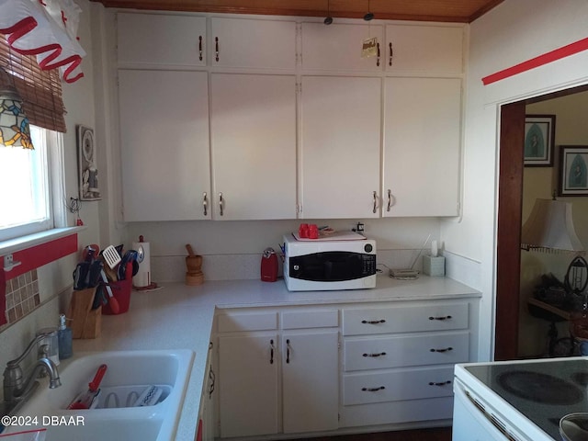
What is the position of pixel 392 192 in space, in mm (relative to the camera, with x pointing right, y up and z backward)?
(628, 178, -2521)

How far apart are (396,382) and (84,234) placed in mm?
1924

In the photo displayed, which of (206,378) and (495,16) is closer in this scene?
(206,378)

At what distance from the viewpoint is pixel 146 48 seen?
7.48ft

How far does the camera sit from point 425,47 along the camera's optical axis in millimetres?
2479

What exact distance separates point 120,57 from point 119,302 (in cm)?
138

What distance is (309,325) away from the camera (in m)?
2.23

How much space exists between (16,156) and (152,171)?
883 millimetres

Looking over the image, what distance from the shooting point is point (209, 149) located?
236cm

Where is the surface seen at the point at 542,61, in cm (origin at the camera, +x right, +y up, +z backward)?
(118, 76, -188)

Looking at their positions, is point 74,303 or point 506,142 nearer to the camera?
point 74,303

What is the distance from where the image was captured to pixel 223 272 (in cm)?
269

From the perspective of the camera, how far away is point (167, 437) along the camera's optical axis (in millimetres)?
1018

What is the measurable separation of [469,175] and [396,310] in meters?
0.97

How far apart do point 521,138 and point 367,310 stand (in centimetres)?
128

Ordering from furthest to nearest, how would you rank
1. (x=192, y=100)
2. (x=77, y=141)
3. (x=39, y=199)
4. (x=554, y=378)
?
(x=192, y=100)
(x=77, y=141)
(x=39, y=199)
(x=554, y=378)

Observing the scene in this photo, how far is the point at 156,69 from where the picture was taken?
2.29m

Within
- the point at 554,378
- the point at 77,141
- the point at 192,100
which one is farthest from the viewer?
the point at 192,100

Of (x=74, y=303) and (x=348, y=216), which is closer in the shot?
(x=74, y=303)

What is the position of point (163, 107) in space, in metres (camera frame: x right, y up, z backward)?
(-0.76, 0.66, -2.31)

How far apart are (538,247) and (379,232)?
101 centimetres

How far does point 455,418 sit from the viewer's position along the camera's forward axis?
1493mm

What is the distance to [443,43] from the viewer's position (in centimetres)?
249
